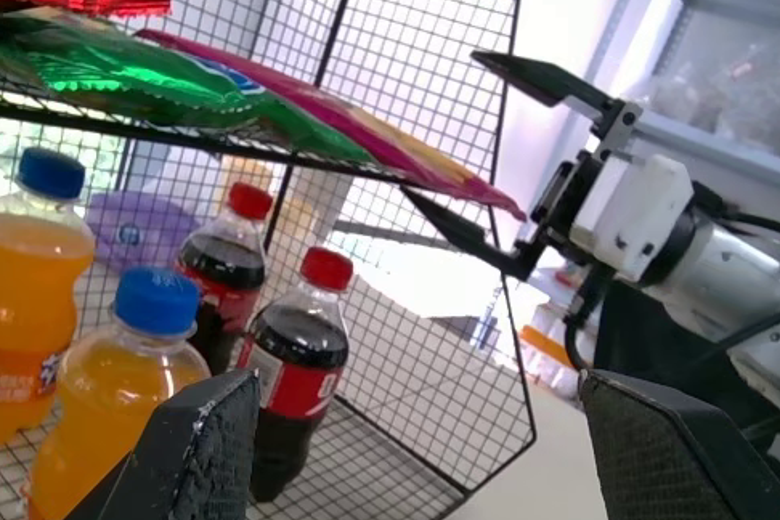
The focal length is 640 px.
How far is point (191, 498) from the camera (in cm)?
6.9
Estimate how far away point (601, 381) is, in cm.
9.9
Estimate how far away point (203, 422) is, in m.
0.076
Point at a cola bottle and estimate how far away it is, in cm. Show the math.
Position in the image: (296, 342)
Opposite edges: (240, 355), (335, 391)
Apparent size = sqrt((335 - 240)^2 + (391 - 355)^2) = 102 px
Real size ≈ 5.7 cm
Distance from the camera = focal length * real size / apparent size = 640 * 5.7 / 102 = 35.8 cm
